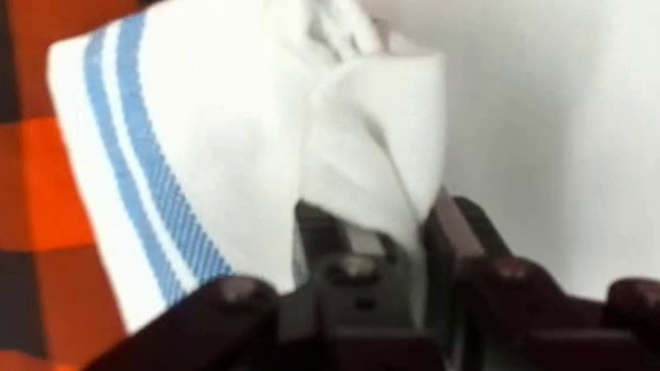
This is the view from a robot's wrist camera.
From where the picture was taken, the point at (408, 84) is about 0.150 metres away.
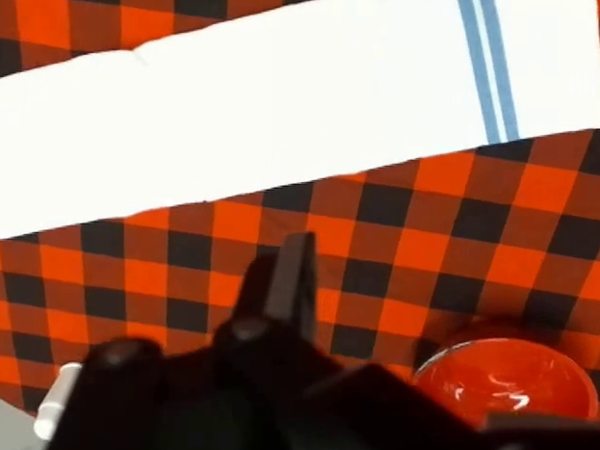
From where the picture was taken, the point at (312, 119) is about 0.546 metres away.
